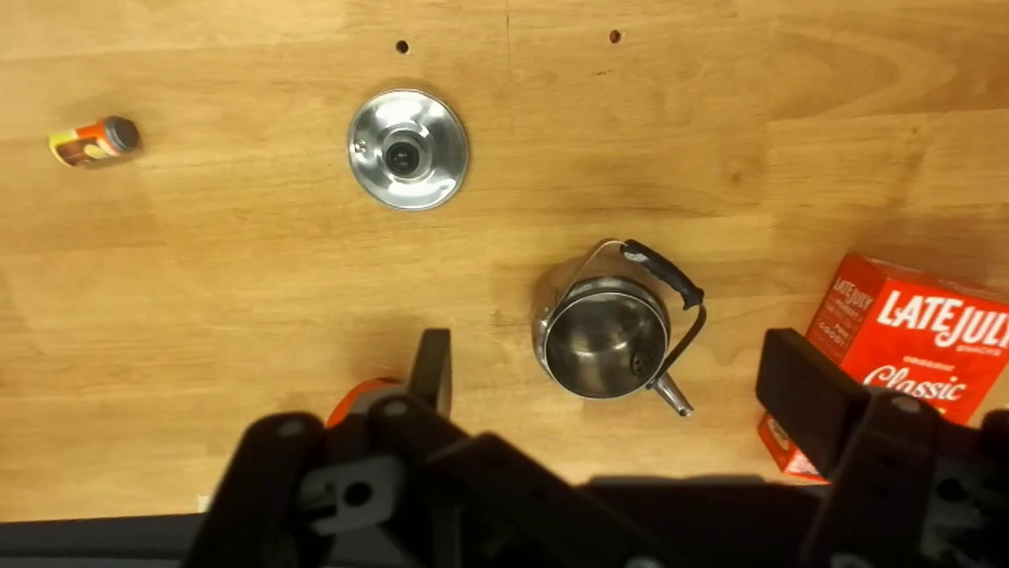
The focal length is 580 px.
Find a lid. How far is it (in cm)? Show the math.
Location: (378, 173)
Edges: (408, 89), (408, 210)
Span in pixels = 210 - 89 = 121 px
Real span ~ 9.4 cm
Distance = focal length * real span / span in pixels = 580 * 9.4 / 121 = 45.1 cm
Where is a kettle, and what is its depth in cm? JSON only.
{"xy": [584, 356], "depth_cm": 48.6}
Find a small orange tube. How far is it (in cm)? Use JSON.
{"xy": [94, 141], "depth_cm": 43.4}
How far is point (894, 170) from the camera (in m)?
0.474
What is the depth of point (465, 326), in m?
0.531
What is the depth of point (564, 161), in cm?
47.0
